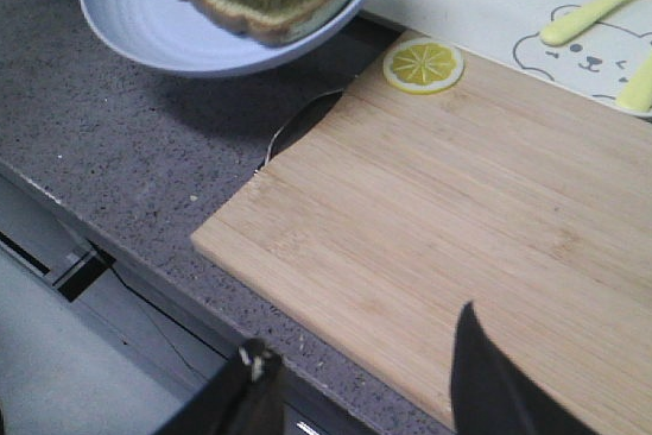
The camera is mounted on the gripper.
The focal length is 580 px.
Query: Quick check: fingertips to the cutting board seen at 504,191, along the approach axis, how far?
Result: about 24.4 cm
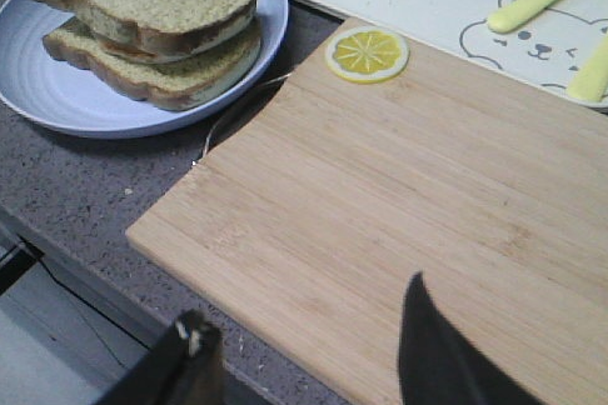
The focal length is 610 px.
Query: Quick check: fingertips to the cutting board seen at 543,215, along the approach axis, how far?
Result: about 22.2 cm
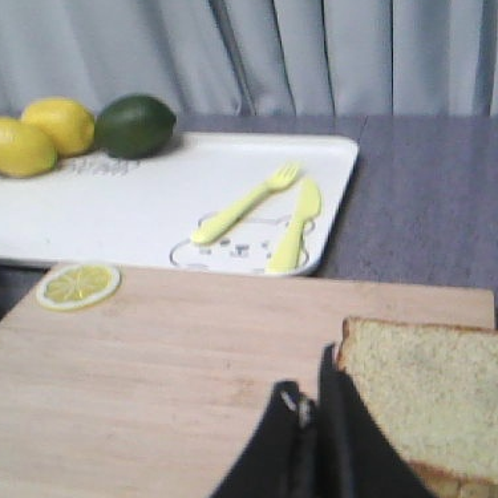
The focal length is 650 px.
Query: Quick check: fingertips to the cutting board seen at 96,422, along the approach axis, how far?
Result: about 21.2 cm
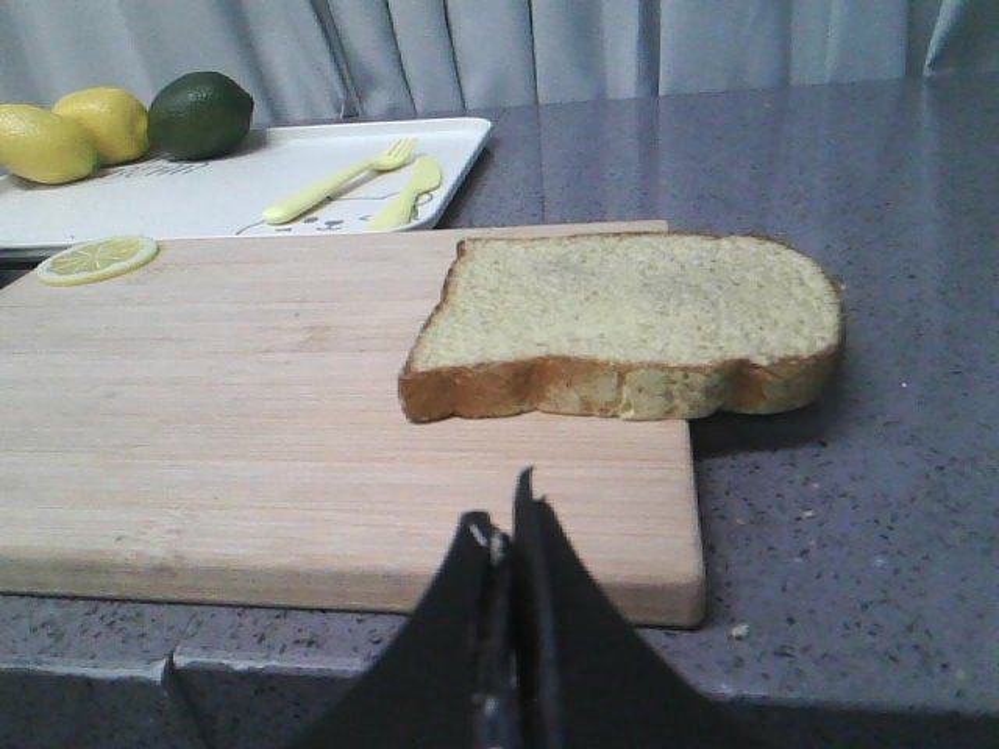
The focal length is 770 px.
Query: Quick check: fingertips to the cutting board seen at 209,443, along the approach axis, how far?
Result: about 12.6 cm
